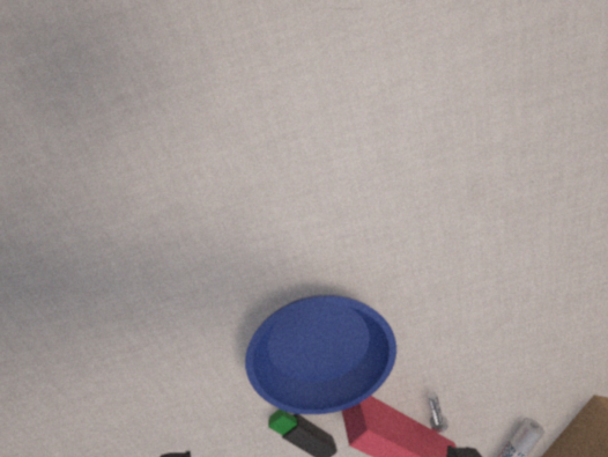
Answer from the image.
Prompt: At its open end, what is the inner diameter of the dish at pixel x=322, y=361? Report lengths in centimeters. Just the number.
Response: 7.0

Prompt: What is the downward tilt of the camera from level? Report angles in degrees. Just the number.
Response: 66

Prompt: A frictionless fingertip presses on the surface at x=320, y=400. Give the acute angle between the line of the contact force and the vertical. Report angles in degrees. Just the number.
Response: 64

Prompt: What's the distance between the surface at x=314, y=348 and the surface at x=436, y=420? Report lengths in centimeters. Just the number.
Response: 9.9

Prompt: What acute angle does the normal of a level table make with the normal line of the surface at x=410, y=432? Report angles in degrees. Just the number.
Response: 90

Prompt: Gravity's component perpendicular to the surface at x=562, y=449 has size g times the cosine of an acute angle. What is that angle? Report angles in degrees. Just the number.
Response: 90

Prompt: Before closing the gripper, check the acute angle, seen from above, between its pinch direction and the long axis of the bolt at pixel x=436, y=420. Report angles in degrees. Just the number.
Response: 73

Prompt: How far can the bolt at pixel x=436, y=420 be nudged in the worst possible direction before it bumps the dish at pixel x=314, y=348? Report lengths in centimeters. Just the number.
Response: 4.3

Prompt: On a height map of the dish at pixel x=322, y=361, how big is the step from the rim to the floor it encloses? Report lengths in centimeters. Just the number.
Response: 1.3

